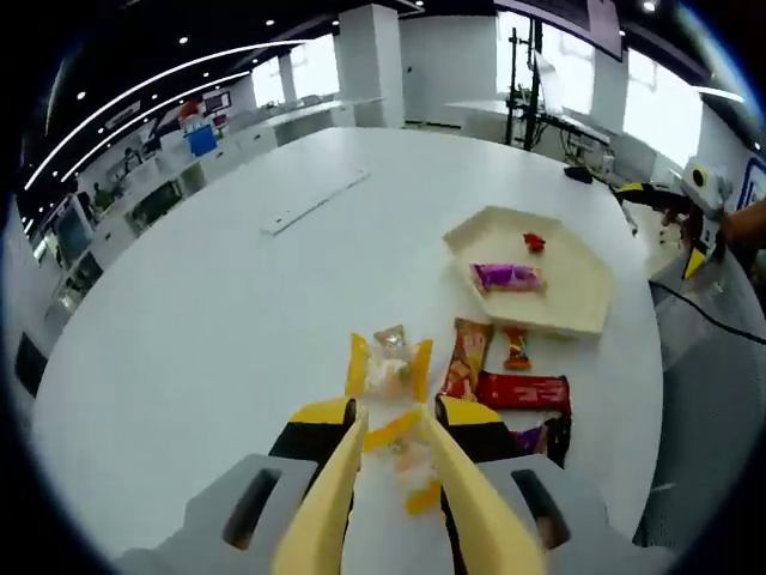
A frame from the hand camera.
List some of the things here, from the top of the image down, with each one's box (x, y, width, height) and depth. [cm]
- cream hexagonal tray: [443, 206, 170, 129], 23.9 cm
- small red candy: [523, 232, 23, 21], 27.7 cm
- purple candy bar: [472, 264, 73, 27], 24.5 cm
- orange brown snack packet: [439, 319, 54, 82], 20.5 cm
- orange brown snack packet: [503, 327, 28, 43], 19.5 cm
- red candy bar: [476, 371, 95, 43], 17.1 cm
- dark purple candy wrapper: [511, 416, 60, 51], 13.8 cm

